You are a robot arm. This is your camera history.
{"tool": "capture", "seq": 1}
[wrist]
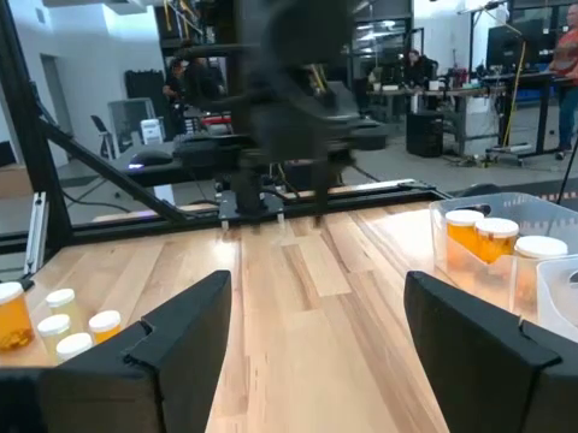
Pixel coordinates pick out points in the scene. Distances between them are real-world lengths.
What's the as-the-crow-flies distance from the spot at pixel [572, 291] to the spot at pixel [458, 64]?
Straight-line distance, the spot at pixel [572, 291] to the spot at pixel [458, 64]: 4972 mm.
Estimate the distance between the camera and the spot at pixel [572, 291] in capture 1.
From the look of it, the spot at pixel [572, 291] in capture 1 is 368 mm from the camera.
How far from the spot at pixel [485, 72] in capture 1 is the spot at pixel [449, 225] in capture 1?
Between the spot at pixel [449, 225] in capture 1 and the spot at pixel [485, 72] in capture 1, the distance is 4388 mm.
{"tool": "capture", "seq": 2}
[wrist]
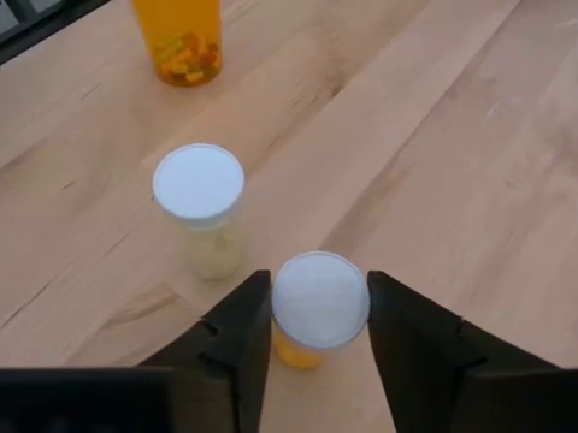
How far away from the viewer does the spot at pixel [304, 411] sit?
The estimated depth of the spot at pixel [304, 411] from the camera is 143 mm.
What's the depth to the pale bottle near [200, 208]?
Along the camera's viewing axis, the pale bottle near [200, 208] is 109 mm out.
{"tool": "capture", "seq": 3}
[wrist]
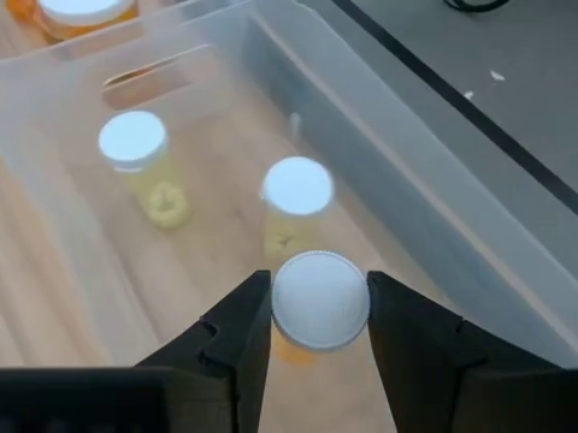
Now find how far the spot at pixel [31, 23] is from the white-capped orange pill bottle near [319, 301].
The direct distance between the white-capped orange pill bottle near [319, 301] and the spot at pixel [31, 23] works out to 308 mm.
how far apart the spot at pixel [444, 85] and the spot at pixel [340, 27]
From the spot at pixel [444, 85] to the spot at pixel [340, 27] it is 451 mm.
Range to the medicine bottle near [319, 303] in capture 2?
The medicine bottle near [319, 303] in capture 2 is at a depth of 98 mm.
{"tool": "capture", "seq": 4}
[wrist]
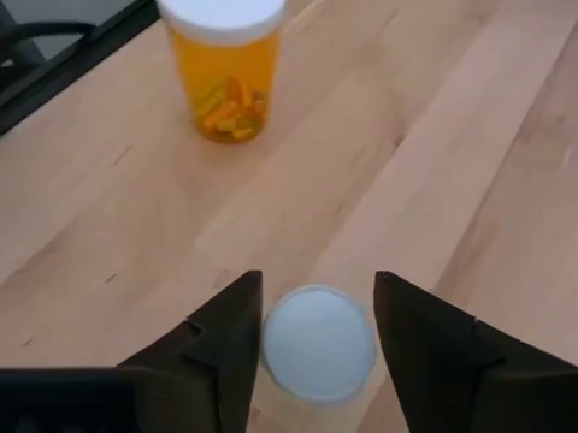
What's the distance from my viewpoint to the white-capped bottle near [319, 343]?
The depth of the white-capped bottle near [319, 343] is 88 mm.
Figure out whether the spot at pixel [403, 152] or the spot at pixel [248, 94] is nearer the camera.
Comparing the spot at pixel [248, 94] and the spot at pixel [403, 152], the smaller distance from the camera belongs to the spot at pixel [248, 94].
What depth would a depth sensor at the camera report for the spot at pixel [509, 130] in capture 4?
The spot at pixel [509, 130] in capture 4 has a depth from the camera of 201 mm.
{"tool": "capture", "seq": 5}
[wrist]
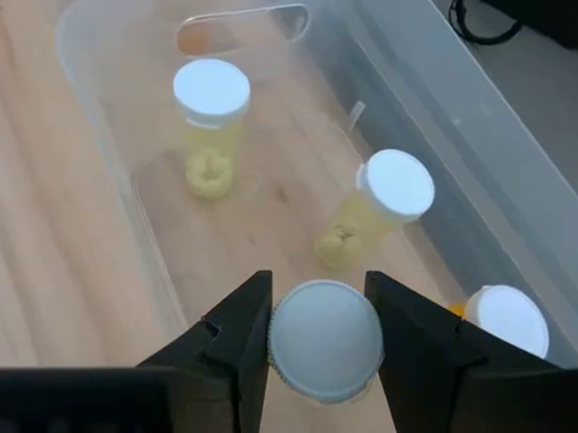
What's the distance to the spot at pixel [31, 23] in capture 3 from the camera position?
From the lens, the spot at pixel [31, 23] in capture 3 is about 277 mm away.
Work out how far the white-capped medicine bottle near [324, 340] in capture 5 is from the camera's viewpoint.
Relative to the camera, the white-capped medicine bottle near [324, 340] in capture 5 sits at a depth of 84 mm.
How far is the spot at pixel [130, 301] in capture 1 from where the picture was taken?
The range from the camera to the spot at pixel [130, 301] in capture 1 is 510 mm.
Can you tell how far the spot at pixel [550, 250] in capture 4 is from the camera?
The camera sees the spot at pixel [550, 250] in capture 4 at a depth of 172 mm.
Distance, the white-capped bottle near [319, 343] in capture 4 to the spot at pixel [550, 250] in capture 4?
A string stretched from the white-capped bottle near [319, 343] in capture 4 to the spot at pixel [550, 250] in capture 4 would measure 140 mm.
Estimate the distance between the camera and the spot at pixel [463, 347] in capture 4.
The spot at pixel [463, 347] in capture 4 lies at roughly 64 mm from the camera.
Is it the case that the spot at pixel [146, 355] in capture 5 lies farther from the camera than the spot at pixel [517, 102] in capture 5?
no
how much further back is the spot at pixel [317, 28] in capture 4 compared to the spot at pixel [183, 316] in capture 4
Along the depth axis, the spot at pixel [317, 28] in capture 4 lies beyond the spot at pixel [183, 316] in capture 4 by 74 mm.
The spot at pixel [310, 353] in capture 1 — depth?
The estimated depth of the spot at pixel [310, 353] in capture 1 from the camera is 383 mm.
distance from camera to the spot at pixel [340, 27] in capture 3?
The spot at pixel [340, 27] in capture 3 appears at a camera distance of 1465 mm.
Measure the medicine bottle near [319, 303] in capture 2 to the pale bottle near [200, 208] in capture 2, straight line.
The segment joining the medicine bottle near [319, 303] in capture 2 and the pale bottle near [200, 208] in capture 2 has a length of 42 mm.
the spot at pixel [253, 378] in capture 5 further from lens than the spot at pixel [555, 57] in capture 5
no
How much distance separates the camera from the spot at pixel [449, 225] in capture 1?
The spot at pixel [449, 225] in capture 1 appears at a camera distance of 501 mm.
